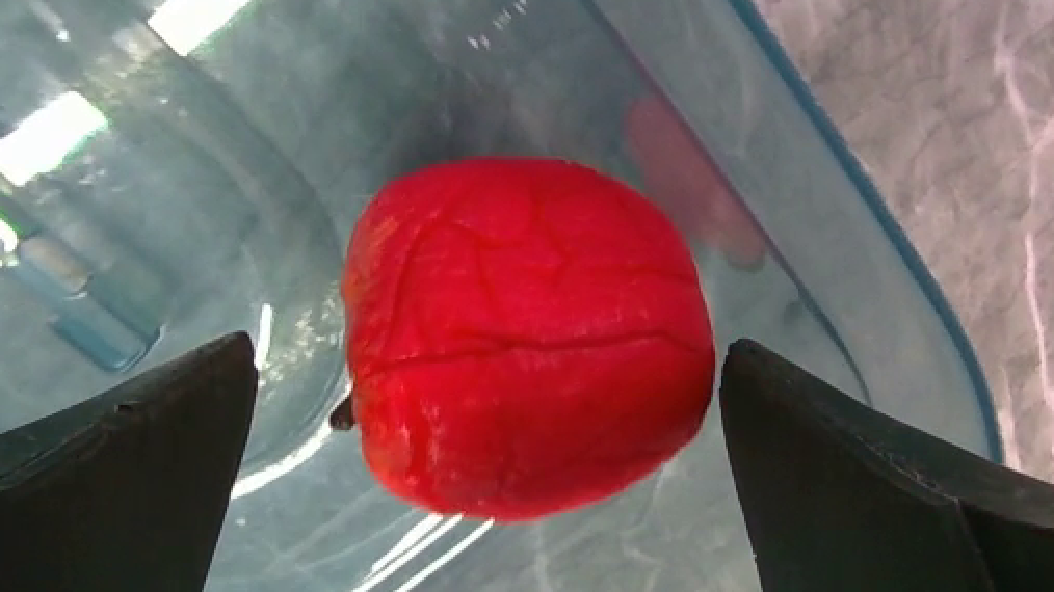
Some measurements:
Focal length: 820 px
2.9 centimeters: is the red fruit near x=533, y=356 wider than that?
Yes
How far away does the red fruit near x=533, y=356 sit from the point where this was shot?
12.1 centimeters
